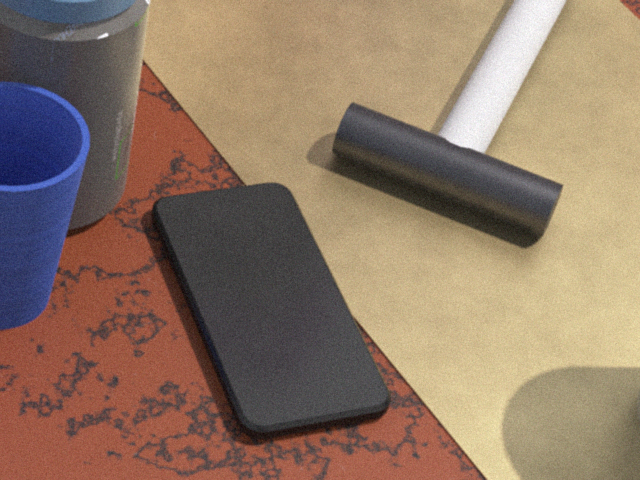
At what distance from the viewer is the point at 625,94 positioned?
41.02 inches

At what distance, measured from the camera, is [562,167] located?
992 mm

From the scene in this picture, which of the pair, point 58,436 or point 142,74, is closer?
point 58,436

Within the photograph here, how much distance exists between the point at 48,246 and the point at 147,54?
0.663 ft

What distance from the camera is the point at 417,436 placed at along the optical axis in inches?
33.54

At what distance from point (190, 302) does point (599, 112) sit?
271 millimetres

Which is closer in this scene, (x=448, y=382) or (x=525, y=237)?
(x=448, y=382)

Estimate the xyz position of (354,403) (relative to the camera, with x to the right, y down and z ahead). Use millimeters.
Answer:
(15, 70, 847)

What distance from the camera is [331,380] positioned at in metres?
0.854

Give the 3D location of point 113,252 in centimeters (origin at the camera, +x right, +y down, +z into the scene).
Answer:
(-9.4, 0.6, 90.0)

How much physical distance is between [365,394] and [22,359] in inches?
5.83

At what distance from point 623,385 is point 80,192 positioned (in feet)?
0.852

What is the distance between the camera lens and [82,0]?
0.807m

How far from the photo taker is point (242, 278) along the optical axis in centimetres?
88.8

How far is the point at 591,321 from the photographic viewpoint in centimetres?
91.8

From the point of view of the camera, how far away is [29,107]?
83.3cm

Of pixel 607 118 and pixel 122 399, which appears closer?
pixel 122 399
